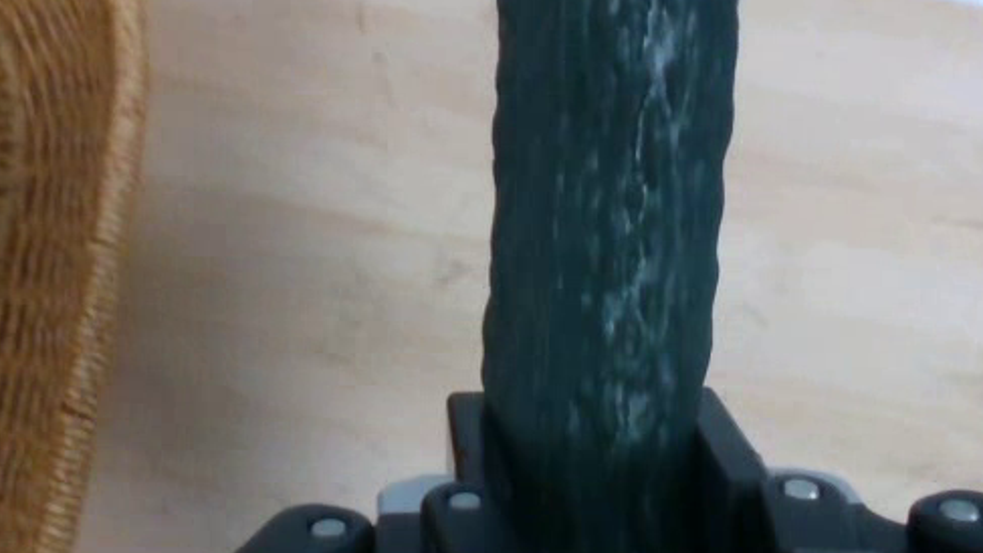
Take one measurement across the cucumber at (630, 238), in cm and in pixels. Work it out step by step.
Real size ≈ 3.1 cm
Opposite edges: (494, 234), (718, 242)
Size in the image = sqrt((718 - 494)^2 + (242 - 234)^2) = 224 px
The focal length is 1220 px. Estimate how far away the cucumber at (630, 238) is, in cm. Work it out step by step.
Distance from the camera = focal length * real size / size in the image = 1220 * 3.1 / 224 = 16.9 cm
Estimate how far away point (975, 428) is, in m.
0.40
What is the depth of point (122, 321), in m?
0.39
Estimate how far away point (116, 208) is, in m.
0.32
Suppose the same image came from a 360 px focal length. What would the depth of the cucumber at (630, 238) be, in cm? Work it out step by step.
Distance from the camera = focal length * real size / size in the image = 360 * 3.1 / 224 = 5.0 cm
